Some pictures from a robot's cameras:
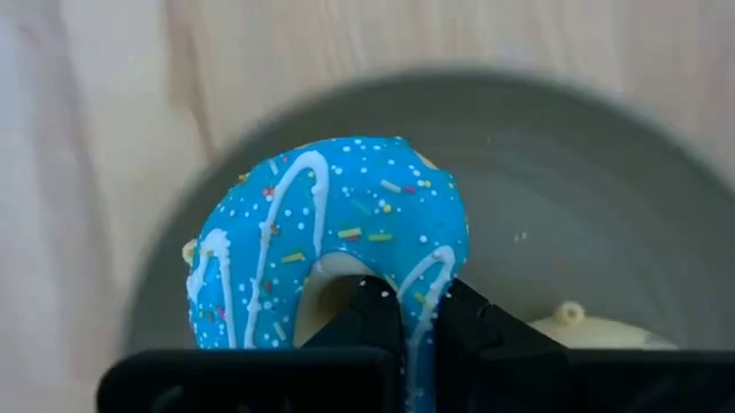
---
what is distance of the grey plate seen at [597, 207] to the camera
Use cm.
Approximately 11.4 cm.

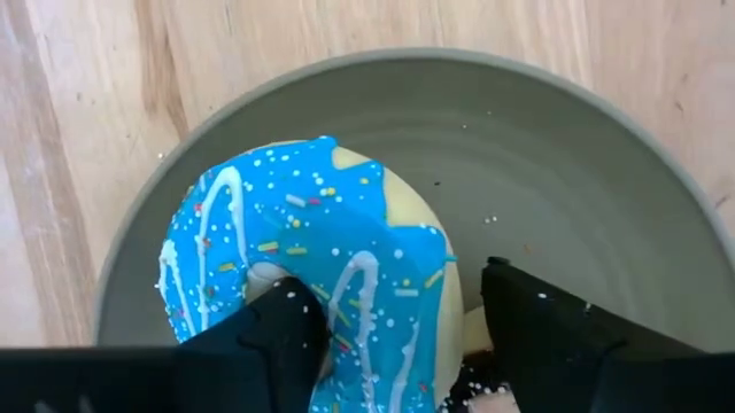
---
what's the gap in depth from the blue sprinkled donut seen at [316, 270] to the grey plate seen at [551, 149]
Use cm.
The grey plate seen at [551, 149] sits 3.5 cm further back.

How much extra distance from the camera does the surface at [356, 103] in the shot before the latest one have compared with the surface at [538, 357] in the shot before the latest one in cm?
That's about 8.6 cm.

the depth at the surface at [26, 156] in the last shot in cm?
That's 13.4 cm.

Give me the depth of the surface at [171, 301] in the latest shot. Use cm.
9.3 cm or so.

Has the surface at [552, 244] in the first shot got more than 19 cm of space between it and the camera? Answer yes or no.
no

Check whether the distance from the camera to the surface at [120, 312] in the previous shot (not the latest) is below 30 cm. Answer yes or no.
yes

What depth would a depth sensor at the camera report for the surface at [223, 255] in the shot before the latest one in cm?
About 9.2 cm.

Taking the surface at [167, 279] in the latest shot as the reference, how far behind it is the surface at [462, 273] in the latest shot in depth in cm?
3.1 cm.

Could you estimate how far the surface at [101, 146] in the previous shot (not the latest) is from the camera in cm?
Around 13.9 cm.

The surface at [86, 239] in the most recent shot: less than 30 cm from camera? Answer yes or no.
yes

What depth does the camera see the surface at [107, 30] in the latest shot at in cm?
Roughly 12.9 cm.

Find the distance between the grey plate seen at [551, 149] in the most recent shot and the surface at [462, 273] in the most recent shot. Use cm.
Somewhere around 4.9 cm.

